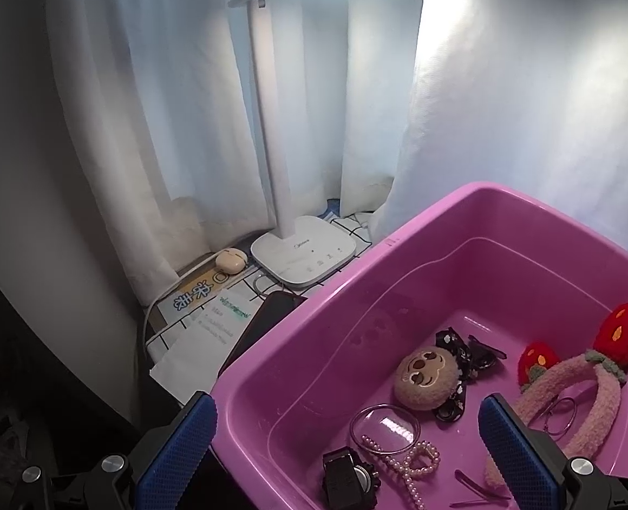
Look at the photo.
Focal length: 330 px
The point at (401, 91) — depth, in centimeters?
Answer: 43.1
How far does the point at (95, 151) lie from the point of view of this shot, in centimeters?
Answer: 31.6
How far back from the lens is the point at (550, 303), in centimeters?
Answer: 30.7
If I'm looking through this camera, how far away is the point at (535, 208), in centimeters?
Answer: 28.7
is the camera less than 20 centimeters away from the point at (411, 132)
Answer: No
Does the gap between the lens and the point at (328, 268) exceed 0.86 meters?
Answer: No
